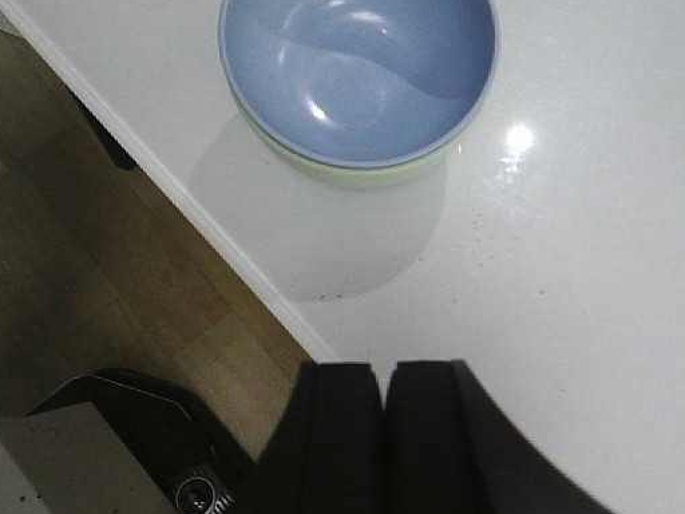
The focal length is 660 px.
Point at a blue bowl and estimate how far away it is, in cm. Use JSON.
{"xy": [356, 32], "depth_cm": 37.5}
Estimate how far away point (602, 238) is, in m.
0.36
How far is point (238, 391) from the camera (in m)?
1.07
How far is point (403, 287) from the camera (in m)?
0.35
